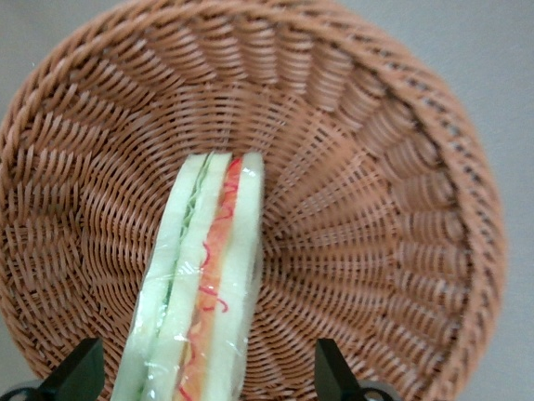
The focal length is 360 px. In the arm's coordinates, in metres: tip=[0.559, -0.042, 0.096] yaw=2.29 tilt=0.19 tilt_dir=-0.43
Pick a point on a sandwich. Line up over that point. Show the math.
Sandwich: pixel (200, 307)
Spot straight below the gripper: (212, 343)
Offset right in the picture ≈ -0.005 m
Offset up in the picture ≈ 0.019 m
Picture right, in the arm's axes = (cos(yaw), sin(yaw)) = (cos(2.29), sin(2.29)) = (-0.659, 0.752)
Picture up, in the arm's axes = (-sin(yaw), cos(yaw)) = (-0.752, -0.659)
Move = offset right · picture right + offset up · picture up = -0.005 · (-0.659, 0.752) + 0.019 · (-0.752, -0.659) = (-0.011, -0.016) m
Target = tip + move = (0.559, -0.042) + (-0.011, -0.016) = (0.548, -0.058) m
Length of the move = √((-0.011)² + (-0.016)²) = 0.019 m
Lined up already (within 0.02 m)? 0.019 < 0.02, so yes
